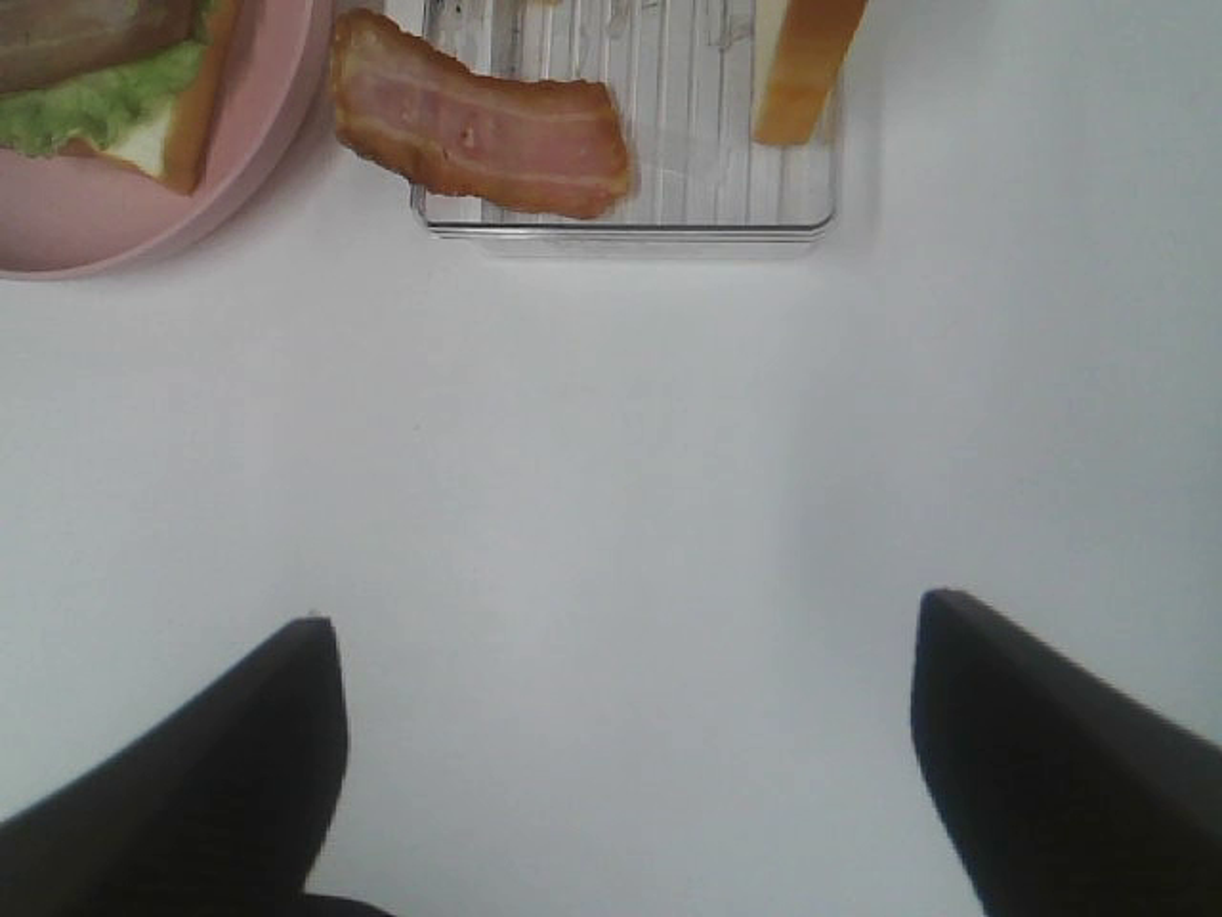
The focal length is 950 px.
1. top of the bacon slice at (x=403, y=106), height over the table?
Its top is 0.09 metres up.
